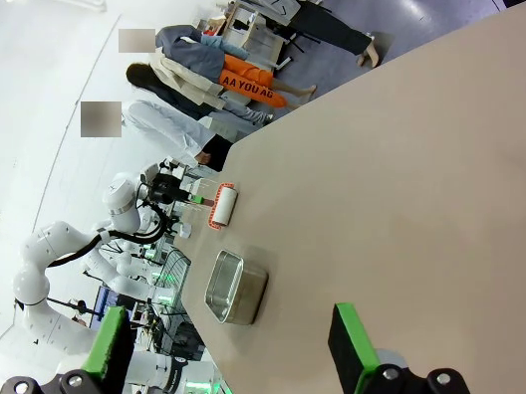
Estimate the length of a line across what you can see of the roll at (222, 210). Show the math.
True size ≈ 10.4 cm
Endpoints: (219, 224), (230, 188)
Size in pixels = √((230 − 219)² + (224 − 188)²) = 38 px
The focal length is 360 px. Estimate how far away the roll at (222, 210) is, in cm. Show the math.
Depth = focal length × true size / size in pixels = 360 × 10.4 / 38 = 98.5 cm
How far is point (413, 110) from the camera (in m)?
0.402
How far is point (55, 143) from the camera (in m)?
3.788
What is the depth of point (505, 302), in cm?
22.1
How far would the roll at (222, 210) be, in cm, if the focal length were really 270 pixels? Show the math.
Depth = focal length × true size / size in pixels = 270 × 10.4 / 38 = 73.9 cm
